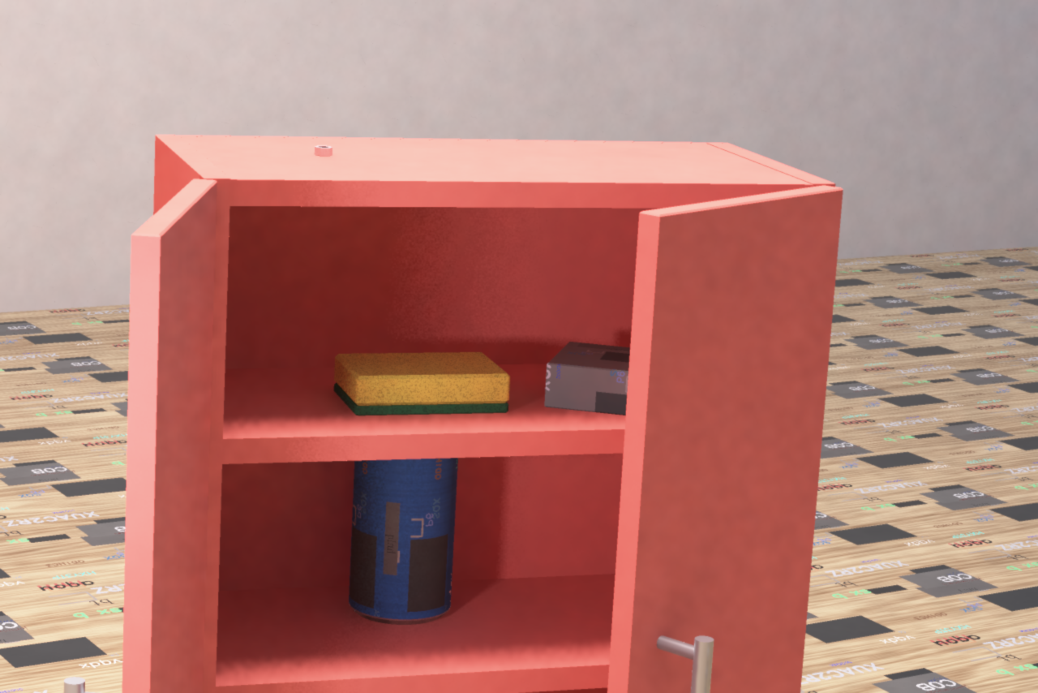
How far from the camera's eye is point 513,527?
5.357 ft

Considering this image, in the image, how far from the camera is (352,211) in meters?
1.550

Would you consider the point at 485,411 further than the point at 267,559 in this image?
No

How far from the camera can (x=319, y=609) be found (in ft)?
5.099

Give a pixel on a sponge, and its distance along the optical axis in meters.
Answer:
(421,383), 1.453 meters

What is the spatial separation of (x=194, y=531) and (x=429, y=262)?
31.1 centimetres

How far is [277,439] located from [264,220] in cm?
20.0

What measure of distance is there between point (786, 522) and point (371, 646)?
267 mm

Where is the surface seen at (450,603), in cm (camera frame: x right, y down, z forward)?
(-4.4, 16.6, 155.9)

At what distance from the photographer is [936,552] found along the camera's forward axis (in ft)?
9.348

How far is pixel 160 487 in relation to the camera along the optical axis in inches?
47.60

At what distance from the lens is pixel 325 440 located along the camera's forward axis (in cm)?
139.6

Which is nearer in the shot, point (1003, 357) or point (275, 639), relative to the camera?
point (275, 639)

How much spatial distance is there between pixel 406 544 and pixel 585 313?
0.688ft

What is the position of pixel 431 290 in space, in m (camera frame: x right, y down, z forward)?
(-0.058, -0.037, 1.578)

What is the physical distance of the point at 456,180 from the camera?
4.554 ft

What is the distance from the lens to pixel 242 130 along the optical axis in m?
4.026

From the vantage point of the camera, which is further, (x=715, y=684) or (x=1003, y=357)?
(x=1003, y=357)
